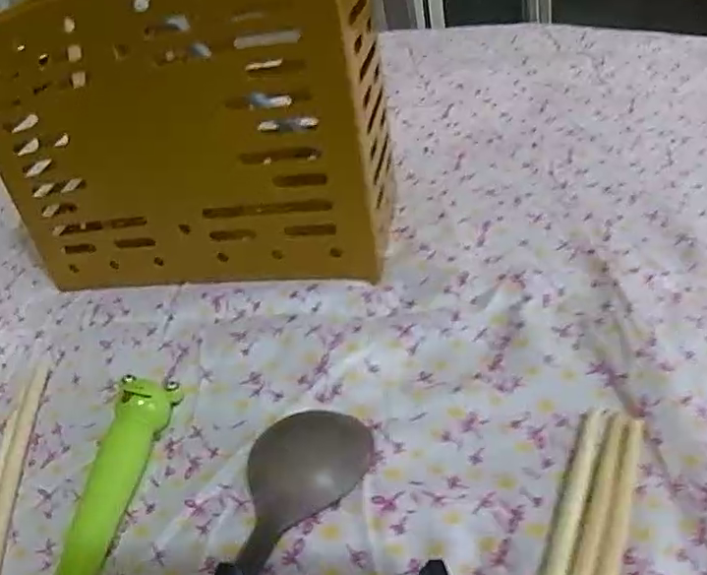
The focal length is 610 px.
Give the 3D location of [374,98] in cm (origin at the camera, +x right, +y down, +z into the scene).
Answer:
(0.8, -7.3, 22.5)

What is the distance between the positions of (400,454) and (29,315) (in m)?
0.18

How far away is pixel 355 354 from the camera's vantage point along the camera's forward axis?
0.659 feet

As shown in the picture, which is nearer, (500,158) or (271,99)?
(271,99)

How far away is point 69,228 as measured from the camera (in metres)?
0.24

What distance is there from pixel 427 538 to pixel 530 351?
0.07 metres

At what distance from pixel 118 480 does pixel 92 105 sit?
13.2 centimetres

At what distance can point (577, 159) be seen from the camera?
288mm

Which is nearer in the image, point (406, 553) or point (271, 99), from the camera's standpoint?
point (406, 553)

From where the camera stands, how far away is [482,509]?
15.2 cm

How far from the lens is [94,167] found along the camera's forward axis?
218mm

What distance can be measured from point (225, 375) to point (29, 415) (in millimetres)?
79

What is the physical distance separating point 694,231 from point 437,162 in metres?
0.13

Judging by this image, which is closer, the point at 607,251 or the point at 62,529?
the point at 62,529

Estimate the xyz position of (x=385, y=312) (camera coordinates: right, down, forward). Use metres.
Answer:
(0.012, 0.009, 0.216)

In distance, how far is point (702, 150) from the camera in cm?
29.1

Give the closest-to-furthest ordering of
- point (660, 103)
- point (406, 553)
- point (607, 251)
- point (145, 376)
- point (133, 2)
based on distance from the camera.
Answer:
point (406, 553), point (133, 2), point (145, 376), point (607, 251), point (660, 103)

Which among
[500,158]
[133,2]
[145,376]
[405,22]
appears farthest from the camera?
[405,22]

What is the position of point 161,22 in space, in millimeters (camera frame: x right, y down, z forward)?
(-60, -89, 177)

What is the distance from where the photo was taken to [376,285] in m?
0.23

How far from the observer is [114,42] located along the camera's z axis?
0.18m

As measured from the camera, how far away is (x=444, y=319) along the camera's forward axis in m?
0.21

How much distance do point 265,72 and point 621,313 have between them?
0.475 feet
